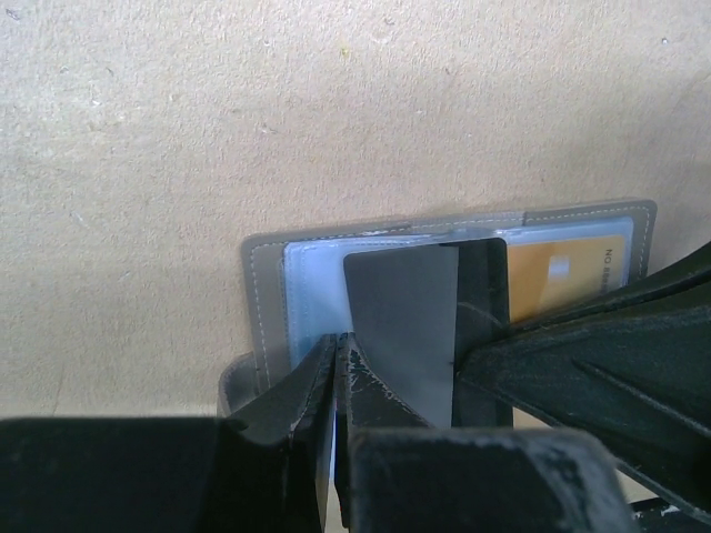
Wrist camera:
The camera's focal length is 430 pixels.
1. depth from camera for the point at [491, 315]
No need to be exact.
16cm
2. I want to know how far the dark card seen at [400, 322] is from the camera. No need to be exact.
16cm
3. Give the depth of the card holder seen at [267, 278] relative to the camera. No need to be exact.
15cm
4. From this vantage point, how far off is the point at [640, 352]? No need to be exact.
13cm
